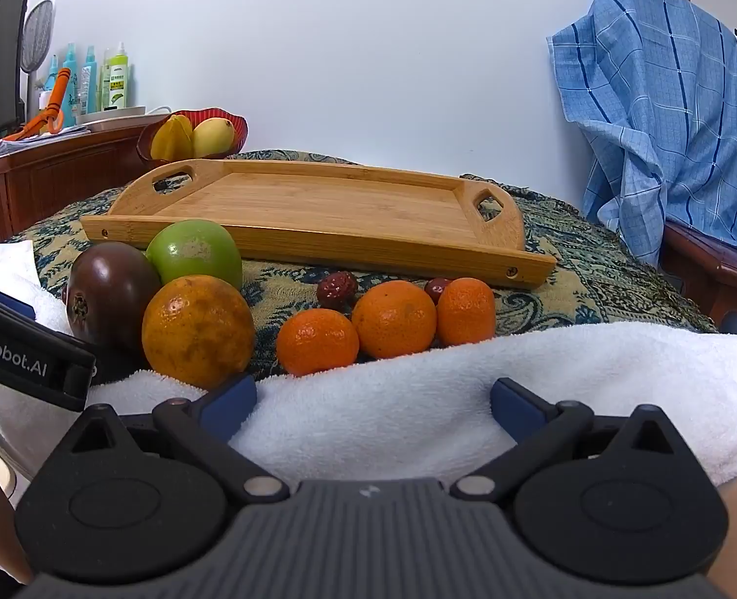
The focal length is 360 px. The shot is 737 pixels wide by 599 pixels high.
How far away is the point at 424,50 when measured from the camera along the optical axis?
65.4cm

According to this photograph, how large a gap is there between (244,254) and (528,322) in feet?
0.649

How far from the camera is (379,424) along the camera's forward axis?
128 millimetres

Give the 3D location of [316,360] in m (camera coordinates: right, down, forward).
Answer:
(-0.022, 0.026, 0.155)

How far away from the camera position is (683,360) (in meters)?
0.163

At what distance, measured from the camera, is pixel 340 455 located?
0.390ft

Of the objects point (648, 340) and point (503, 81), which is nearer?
point (648, 340)

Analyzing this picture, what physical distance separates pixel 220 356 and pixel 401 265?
137 millimetres

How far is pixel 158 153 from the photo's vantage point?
523 mm

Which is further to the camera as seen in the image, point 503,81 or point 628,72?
point 503,81

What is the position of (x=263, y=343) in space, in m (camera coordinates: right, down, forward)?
(-0.055, 0.023, 0.184)

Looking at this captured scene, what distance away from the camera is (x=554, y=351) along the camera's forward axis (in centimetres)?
16.5

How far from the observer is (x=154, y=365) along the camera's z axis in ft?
0.457

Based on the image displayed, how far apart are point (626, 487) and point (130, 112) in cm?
85.5

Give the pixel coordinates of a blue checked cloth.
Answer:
[670, 118]

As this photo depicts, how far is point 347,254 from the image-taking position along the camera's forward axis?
241 mm

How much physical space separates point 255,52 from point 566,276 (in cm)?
81.8

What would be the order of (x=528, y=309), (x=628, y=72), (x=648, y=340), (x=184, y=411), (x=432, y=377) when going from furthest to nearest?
(x=628, y=72)
(x=528, y=309)
(x=648, y=340)
(x=432, y=377)
(x=184, y=411)
